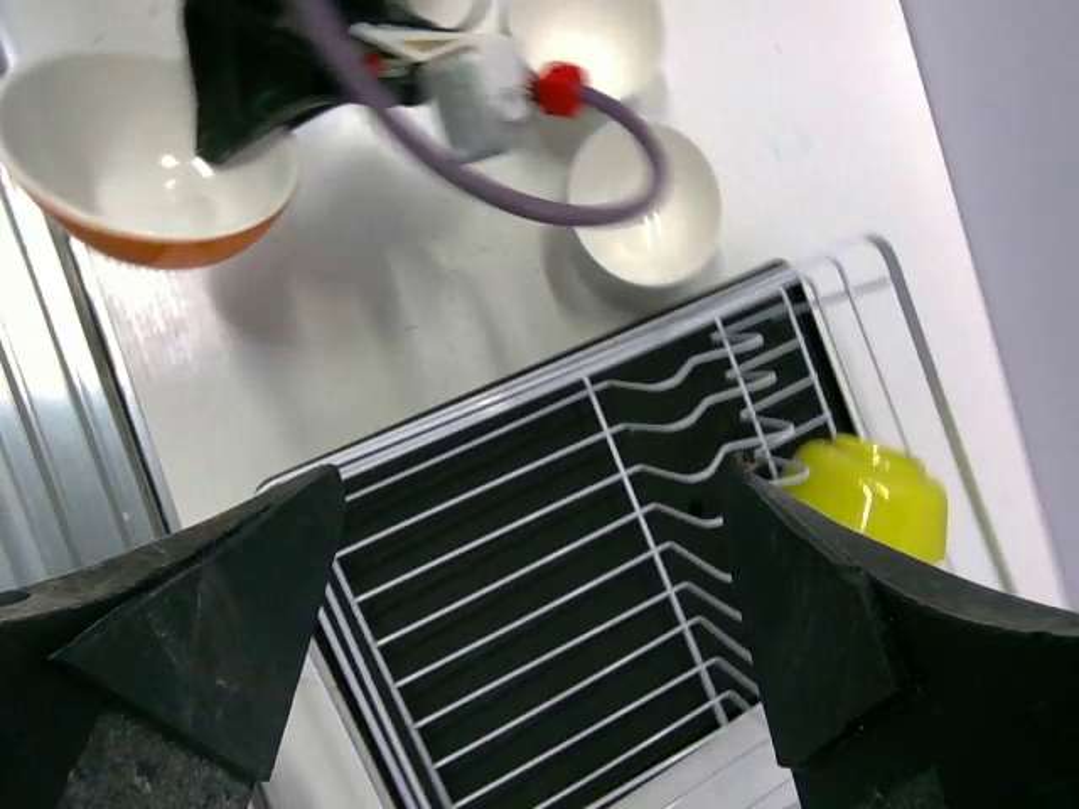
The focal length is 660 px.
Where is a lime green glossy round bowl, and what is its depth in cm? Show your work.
Location: (864, 484)
Opposite edges: (796, 454), (946, 522)
Size in the image = sqrt((946 - 796)^2 + (522 - 454)^2) = 165 px
True size ≈ 9.8 cm
Distance = focal length * true size / size in the image = 660 * 9.8 / 165 = 39.2 cm
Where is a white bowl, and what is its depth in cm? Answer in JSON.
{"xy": [612, 37], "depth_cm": 48.2}
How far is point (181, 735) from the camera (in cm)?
8.7
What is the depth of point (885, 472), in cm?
40.4
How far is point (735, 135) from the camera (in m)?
0.550
